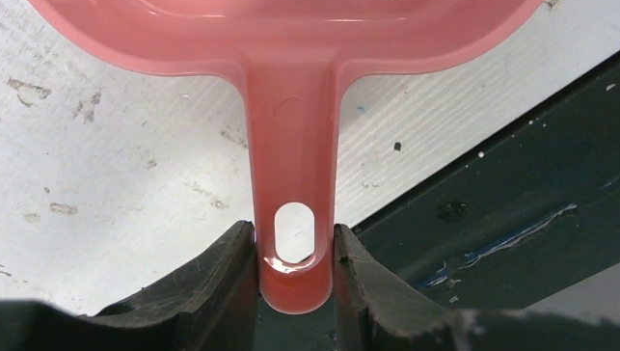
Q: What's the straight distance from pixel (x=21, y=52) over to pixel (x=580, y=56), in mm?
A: Roughly 211 mm in a straight line.
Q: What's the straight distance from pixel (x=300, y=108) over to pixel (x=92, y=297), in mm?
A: Roughly 191 mm in a straight line.
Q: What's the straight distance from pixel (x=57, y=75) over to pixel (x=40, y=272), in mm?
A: Roughly 120 mm in a straight line.
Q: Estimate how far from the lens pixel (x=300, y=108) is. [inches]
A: The camera is 4.6 in from pixel (x=300, y=108).
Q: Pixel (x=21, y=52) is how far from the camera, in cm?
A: Depth: 14.7 cm.
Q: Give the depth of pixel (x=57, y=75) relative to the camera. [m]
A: Estimated at 0.154 m.
